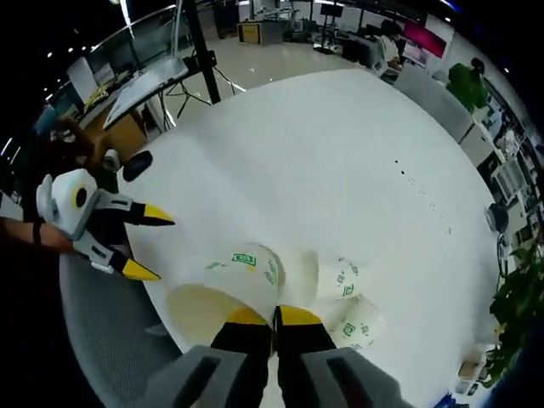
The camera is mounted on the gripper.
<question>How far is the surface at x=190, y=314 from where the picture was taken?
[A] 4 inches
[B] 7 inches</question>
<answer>[A]</answer>
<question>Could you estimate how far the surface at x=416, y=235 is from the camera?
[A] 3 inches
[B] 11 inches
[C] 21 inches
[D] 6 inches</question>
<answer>[B]</answer>
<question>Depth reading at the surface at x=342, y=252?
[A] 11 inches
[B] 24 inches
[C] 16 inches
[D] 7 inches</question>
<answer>[A]</answer>
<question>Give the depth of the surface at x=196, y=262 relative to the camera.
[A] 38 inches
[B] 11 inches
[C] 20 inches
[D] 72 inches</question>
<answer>[B]</answer>
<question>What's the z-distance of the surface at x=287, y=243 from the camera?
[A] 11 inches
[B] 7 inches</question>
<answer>[A]</answer>
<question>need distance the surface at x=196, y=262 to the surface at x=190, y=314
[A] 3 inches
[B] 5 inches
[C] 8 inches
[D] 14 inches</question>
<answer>[C]</answer>
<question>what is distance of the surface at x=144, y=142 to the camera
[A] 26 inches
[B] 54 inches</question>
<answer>[B]</answer>
